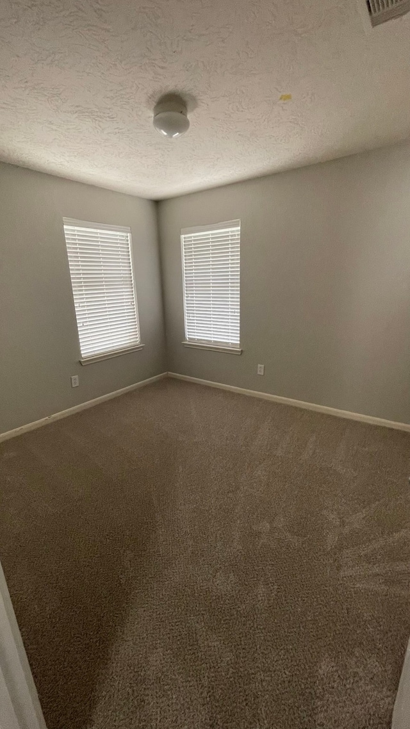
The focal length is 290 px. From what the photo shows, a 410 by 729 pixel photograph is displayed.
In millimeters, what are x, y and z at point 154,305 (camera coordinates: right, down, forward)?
(-706, -823, 4078)

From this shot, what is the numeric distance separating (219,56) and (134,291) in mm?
2630

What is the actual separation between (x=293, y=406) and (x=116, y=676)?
2.66m

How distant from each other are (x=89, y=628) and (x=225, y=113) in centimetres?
282

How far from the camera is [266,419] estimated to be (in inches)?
117

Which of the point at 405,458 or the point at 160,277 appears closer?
the point at 405,458

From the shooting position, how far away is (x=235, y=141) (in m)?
2.19

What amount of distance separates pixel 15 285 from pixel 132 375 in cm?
170

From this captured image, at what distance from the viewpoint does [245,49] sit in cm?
133

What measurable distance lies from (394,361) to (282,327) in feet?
3.63

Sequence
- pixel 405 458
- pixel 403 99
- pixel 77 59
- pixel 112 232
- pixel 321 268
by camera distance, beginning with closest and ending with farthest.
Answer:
pixel 77 59 < pixel 403 99 < pixel 405 458 < pixel 321 268 < pixel 112 232

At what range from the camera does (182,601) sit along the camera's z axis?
132cm

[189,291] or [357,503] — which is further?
[189,291]

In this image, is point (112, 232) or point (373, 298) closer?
point (373, 298)

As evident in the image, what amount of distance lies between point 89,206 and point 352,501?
361cm

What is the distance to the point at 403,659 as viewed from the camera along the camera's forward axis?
3.64 ft

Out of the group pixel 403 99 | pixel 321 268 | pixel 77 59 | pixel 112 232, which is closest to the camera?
pixel 77 59

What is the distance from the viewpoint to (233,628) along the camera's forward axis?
121 centimetres

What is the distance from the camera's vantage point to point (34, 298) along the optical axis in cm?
280

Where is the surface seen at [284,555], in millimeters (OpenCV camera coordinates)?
(415, 1003, 1522)

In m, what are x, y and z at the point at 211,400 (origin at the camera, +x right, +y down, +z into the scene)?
(0.08, 0.43, 3.50)

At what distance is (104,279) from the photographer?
3.40m

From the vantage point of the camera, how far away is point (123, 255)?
3.58 meters
